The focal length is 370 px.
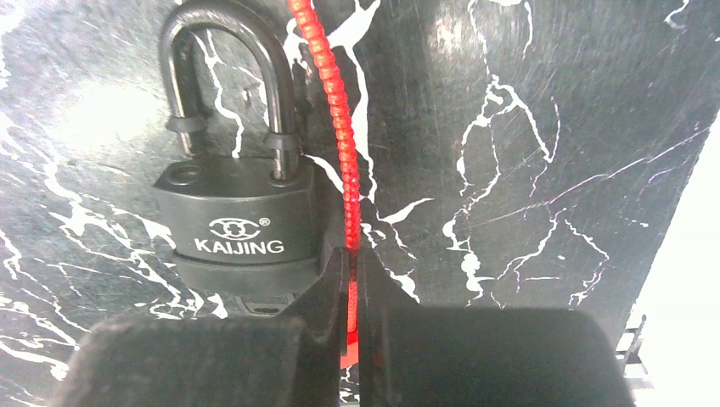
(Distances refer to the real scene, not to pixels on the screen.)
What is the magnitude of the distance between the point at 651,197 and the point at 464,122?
86 millimetres

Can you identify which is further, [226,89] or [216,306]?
[216,306]

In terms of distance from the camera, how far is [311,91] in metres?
0.12

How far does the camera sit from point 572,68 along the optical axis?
0.11 meters

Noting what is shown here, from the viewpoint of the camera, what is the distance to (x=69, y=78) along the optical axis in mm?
119

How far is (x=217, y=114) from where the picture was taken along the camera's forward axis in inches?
4.94

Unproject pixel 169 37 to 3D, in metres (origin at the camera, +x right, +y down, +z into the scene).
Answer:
(-0.055, -0.049, 0.104)

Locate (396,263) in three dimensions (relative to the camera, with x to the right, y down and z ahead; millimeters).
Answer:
(17, 27, 175)

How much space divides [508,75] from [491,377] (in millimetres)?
106

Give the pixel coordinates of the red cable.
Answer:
[336, 95]

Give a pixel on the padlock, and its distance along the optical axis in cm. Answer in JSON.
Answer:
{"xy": [238, 230], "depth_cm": 12.5}

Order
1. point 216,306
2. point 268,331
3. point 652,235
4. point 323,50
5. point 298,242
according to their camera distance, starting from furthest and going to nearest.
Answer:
point 216,306 > point 652,235 > point 298,242 > point 323,50 > point 268,331

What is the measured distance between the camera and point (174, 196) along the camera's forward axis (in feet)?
0.39

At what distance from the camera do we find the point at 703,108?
11.9 cm

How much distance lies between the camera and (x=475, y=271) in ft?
0.58

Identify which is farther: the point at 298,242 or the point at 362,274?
the point at 298,242

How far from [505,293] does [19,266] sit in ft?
0.81

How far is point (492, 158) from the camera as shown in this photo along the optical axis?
135 millimetres

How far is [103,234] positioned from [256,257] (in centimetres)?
8.8
